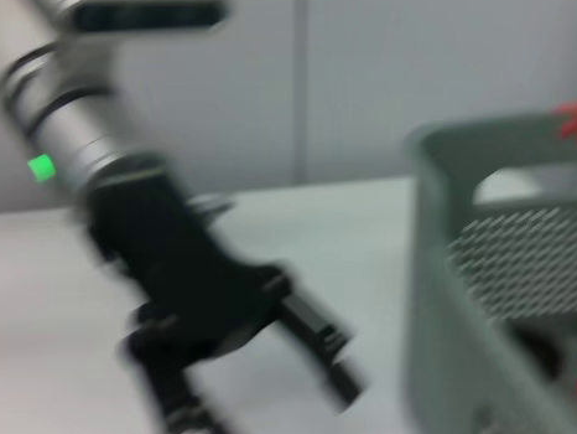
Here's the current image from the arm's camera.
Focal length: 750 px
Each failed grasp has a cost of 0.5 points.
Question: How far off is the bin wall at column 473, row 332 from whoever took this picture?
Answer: 36 cm.

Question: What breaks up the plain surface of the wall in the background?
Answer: A dark vertical seam runs down between the panels.

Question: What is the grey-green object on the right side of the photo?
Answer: It is a plastic basket or bin.

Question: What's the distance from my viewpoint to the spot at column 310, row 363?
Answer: 53 cm.

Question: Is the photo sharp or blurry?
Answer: Quite blurry

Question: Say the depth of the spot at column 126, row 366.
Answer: 53 cm.

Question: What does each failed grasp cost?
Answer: Each failed grasp costs 0.5 points.

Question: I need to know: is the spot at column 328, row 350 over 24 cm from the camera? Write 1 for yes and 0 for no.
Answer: 1

